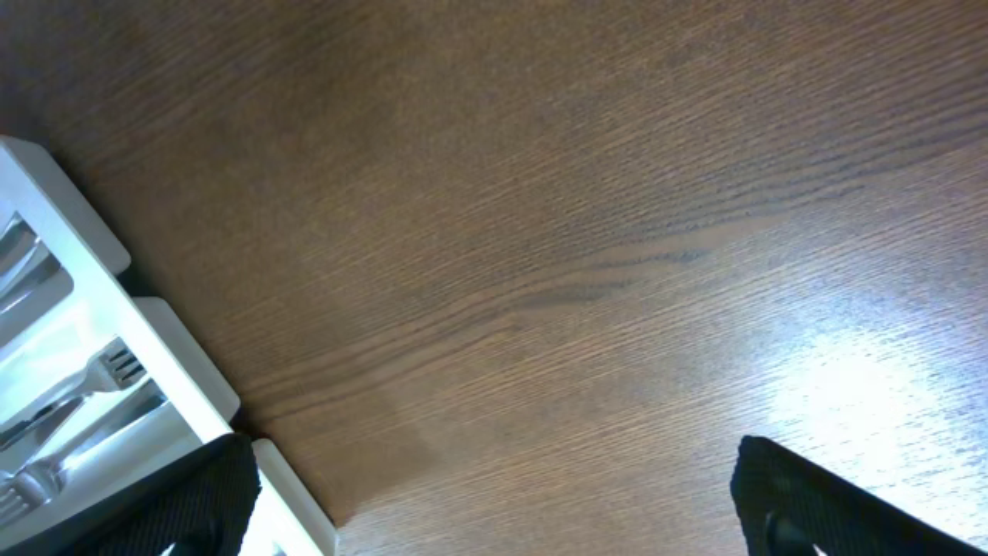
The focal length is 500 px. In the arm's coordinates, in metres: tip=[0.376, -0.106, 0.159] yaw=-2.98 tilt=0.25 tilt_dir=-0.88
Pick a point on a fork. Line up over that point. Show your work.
Fork: at (33, 485)
Where the gripper would land: (532, 275)
Gap right in the picture ~ -0.326 m
Gap up in the picture ~ -0.154 m
Picture right, in the arm's axes = (cos(yaw), sin(yaw)) = (cos(-2.98), sin(-2.98)) = (-0.987, -0.161)
Picture up, in the arm's axes = (-sin(yaw), cos(yaw)) = (0.161, -0.987)
Move = gap right * picture right + gap up * picture up = -0.326 * (-0.987, -0.161) + (-0.154) * (0.161, -0.987) = (0.297, 0.204) m
Target = tip + move = (0.376, -0.106) + (0.297, 0.204) = (0.673, 0.098) m
Length of the move = sqrt(0.297**2 + 0.204**2) = 0.360 m
Already lined up (within 0.02 m)? 0.360 >= 0.02, so no
